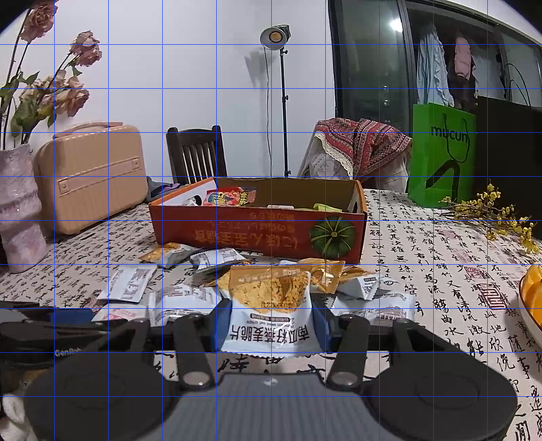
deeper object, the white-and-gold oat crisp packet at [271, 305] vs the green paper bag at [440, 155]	the green paper bag
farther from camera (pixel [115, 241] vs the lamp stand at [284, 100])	the lamp stand at [284, 100]
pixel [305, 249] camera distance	33.1 cm
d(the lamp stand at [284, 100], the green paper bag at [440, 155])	144.0 cm
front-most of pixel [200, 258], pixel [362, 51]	pixel [200, 258]
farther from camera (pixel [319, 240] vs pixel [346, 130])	pixel [346, 130]
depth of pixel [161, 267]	32.9 cm
